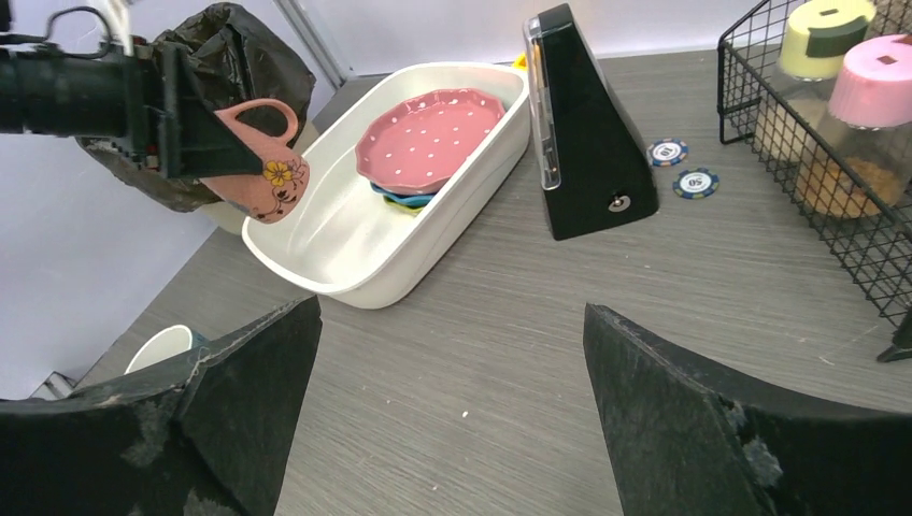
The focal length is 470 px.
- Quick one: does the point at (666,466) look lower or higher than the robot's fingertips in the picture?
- lower
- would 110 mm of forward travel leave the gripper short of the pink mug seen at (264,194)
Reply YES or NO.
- YES
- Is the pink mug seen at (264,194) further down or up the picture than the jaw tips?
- up
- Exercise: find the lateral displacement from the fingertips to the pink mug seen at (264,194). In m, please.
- left 0.184 m
